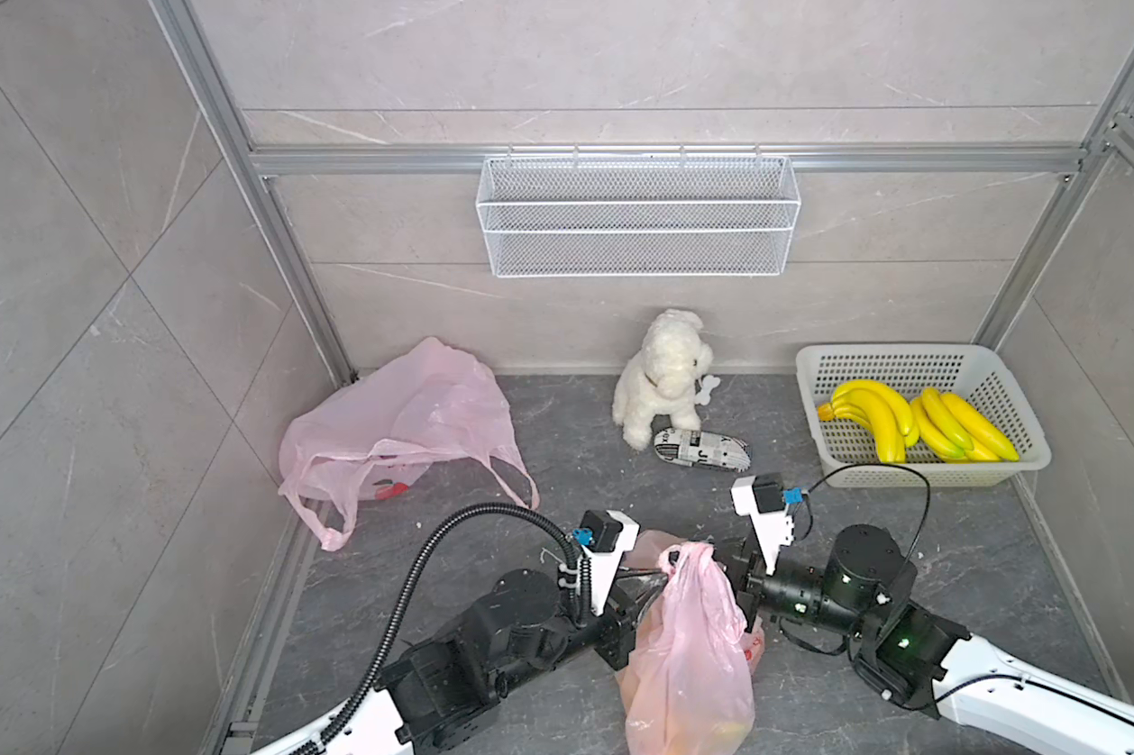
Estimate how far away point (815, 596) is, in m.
0.630
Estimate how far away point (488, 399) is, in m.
1.123
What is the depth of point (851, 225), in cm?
104.4
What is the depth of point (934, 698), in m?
0.565
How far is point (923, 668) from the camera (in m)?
0.567
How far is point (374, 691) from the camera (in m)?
0.520
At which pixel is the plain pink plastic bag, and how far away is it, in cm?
(372, 432), 102.5 cm
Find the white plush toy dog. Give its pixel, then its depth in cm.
(662, 378), 99.4 cm
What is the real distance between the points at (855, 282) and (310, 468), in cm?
91.2
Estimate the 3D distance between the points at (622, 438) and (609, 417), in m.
0.053
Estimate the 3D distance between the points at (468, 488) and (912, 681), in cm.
72.2
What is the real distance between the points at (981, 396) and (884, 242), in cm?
31.9
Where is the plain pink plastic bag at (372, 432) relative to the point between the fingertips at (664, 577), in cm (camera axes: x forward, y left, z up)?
32.9, 43.6, 15.2
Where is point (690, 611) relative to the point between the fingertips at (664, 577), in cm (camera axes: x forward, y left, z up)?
-3.4, -2.4, -2.7
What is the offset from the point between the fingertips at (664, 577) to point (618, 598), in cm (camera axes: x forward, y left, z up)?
-7.8, 4.8, -0.3
